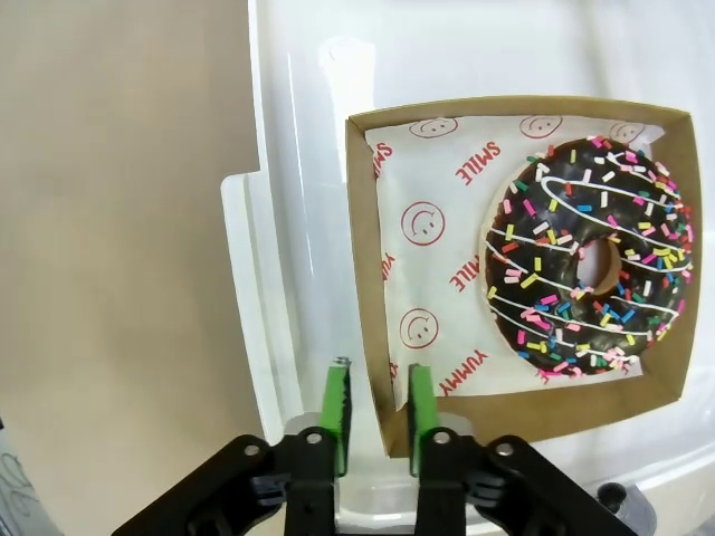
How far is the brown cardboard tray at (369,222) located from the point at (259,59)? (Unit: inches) 3.0 in
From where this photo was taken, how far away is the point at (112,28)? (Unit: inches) 6.2 in
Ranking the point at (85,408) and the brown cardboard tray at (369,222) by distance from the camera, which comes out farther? the point at (85,408)
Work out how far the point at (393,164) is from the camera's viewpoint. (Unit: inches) 6.0 in
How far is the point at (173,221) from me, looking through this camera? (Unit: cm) 17.7 cm
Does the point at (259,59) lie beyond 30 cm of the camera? no
